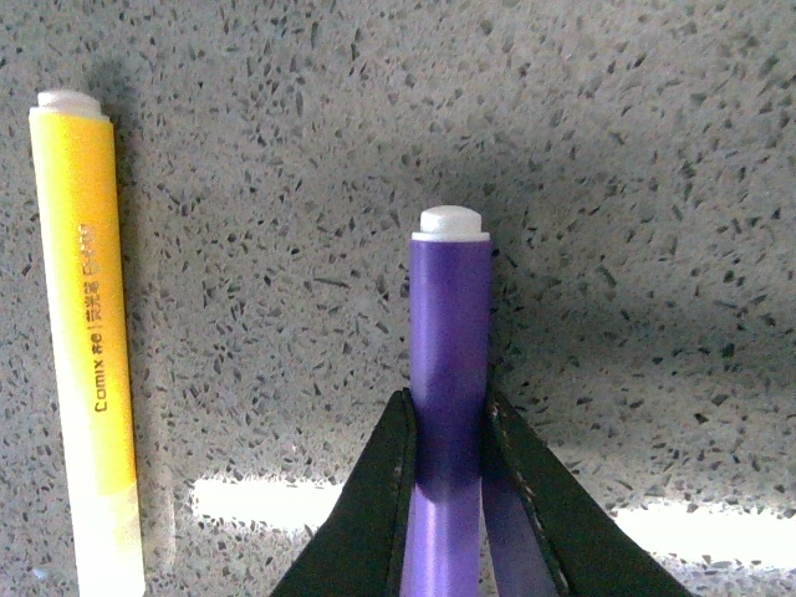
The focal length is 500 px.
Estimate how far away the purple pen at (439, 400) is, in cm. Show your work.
Physical size ≈ 1.3 cm
Edge pixels: (414, 400), (483, 402)
Size in pixels = sqrt((483 - 414)^2 + (402 - 400)^2) = 69 px
Distance from the camera = focal length * physical size / size in pixels = 500 * 1.3 / 69 = 9.4 cm
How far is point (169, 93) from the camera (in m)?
0.112
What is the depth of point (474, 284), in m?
0.089
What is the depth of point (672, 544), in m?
0.100
